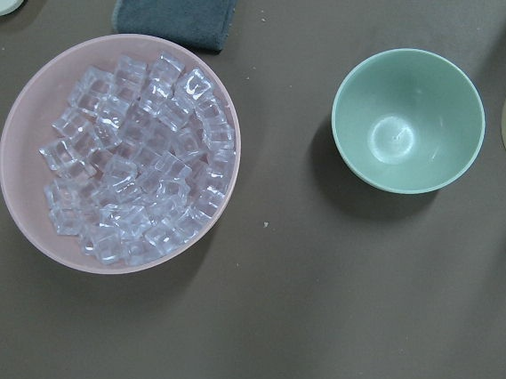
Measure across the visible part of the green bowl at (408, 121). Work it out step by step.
Actual size ≈ 13.4 cm
Edges: (331, 121), (485, 121)
Size in pixels = 485 − 331 = 154 px
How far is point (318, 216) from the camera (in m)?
0.410
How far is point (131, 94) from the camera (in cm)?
37.1
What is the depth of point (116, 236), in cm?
34.3
